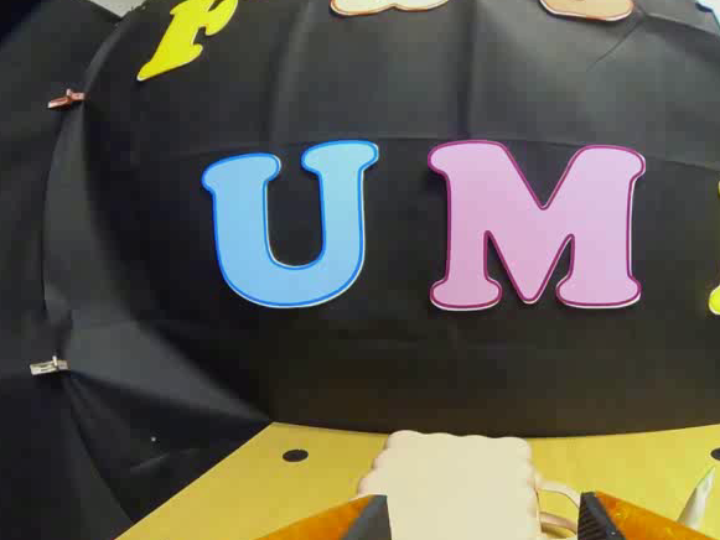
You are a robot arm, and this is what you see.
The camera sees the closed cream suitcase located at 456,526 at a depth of 29.9 cm.
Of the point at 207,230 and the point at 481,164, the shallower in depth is the point at 481,164.
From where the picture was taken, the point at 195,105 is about 72.1 cm away.
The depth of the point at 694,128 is 47.5 cm.
